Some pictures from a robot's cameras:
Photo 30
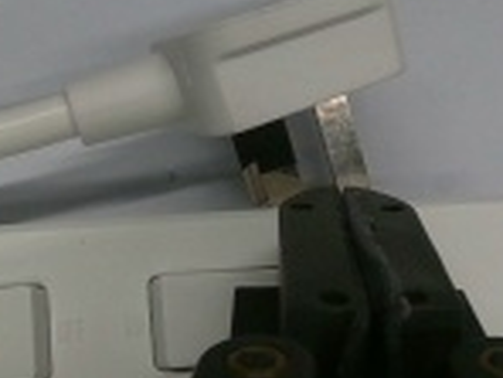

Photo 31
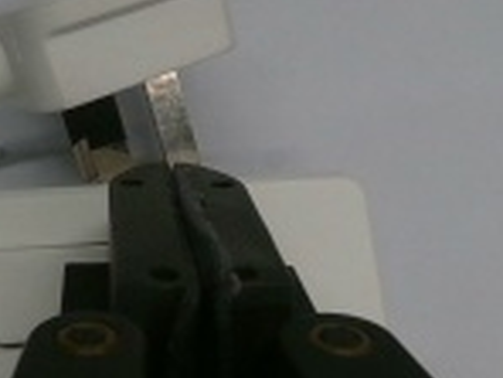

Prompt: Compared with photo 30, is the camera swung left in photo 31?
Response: no

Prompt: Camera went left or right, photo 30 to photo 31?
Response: right

